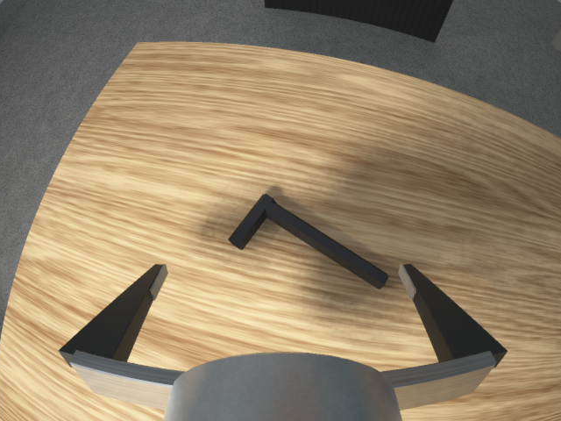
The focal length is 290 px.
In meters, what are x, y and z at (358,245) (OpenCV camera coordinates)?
(0.043, 0.019, 0.156)

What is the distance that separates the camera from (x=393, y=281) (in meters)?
0.148

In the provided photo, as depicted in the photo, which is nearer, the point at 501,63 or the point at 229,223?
the point at 229,223

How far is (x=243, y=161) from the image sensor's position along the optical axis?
0.175 meters

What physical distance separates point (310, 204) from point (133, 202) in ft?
0.351

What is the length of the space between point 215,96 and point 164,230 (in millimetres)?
102

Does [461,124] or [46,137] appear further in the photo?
[46,137]

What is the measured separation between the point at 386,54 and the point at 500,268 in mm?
1214

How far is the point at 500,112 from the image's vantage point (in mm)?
200

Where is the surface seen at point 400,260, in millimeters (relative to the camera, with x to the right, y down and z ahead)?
(67, 28, 152)

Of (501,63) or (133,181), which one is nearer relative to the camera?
(133,181)

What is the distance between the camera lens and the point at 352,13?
3.752 feet

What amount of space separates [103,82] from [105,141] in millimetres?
1173

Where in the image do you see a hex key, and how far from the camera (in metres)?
(307, 237), 0.149 metres

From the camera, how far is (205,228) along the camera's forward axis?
6.24 inches

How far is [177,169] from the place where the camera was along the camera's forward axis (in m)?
0.173

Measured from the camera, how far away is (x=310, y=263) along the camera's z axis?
0.152 metres

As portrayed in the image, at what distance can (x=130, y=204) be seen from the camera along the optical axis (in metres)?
0.164
